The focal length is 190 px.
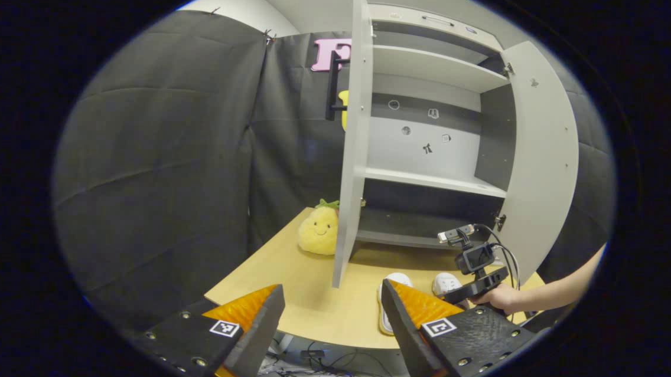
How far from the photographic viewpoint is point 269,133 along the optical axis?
861mm

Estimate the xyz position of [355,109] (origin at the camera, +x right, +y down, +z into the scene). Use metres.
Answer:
(0.028, -0.123, 0.238)

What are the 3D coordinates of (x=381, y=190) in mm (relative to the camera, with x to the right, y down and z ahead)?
(198, 11, 787)

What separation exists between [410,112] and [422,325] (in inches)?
29.14

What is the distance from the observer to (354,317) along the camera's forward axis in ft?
1.19

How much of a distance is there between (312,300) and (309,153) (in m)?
0.68

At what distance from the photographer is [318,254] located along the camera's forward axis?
2.079ft

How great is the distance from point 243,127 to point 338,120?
501 millimetres

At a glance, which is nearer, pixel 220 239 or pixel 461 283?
pixel 461 283

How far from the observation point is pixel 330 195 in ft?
2.91

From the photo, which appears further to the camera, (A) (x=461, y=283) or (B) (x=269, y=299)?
(A) (x=461, y=283)

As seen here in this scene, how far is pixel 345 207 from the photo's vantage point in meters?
0.28

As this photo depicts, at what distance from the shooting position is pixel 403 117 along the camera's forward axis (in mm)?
641

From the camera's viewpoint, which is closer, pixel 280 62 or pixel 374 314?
pixel 374 314

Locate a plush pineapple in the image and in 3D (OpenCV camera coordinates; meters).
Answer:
(319, 230), at (-0.053, 0.162, 0.625)

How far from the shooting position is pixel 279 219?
969 mm

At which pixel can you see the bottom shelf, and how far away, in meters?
(415, 227), 0.612 meters

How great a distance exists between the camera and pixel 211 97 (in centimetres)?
72.0

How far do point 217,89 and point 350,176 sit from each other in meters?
1.00
